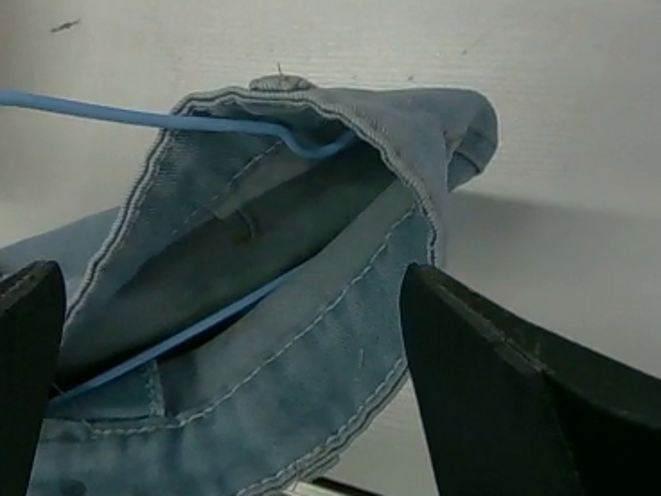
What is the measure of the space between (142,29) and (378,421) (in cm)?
32.9

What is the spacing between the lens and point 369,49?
472mm

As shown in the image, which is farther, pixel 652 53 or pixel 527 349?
pixel 652 53

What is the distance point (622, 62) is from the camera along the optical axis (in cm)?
43.3

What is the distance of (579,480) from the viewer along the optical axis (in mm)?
76

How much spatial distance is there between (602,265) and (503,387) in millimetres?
374

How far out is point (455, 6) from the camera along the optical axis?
0.456m

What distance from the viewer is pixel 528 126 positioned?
1.472ft

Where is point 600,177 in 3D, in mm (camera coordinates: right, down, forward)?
(159, -43, 440)

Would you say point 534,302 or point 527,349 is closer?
point 527,349

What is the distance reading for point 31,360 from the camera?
12.4cm

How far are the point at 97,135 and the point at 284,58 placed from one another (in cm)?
16.1

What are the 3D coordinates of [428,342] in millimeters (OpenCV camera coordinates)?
(17, 16, 131)

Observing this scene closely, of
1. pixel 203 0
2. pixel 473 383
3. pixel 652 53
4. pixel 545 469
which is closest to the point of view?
pixel 545 469

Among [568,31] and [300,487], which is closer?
[568,31]

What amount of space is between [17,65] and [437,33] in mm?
339

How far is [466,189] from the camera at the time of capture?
0.460 m

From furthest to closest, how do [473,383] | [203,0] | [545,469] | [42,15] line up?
[42,15], [203,0], [473,383], [545,469]

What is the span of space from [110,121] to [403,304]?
42.7 centimetres

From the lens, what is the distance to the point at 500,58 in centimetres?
45.0

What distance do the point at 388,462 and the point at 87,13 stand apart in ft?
1.307

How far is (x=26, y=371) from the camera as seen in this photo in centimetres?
12.2

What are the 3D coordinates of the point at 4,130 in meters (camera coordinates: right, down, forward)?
(-0.270, -0.097, 0.552)
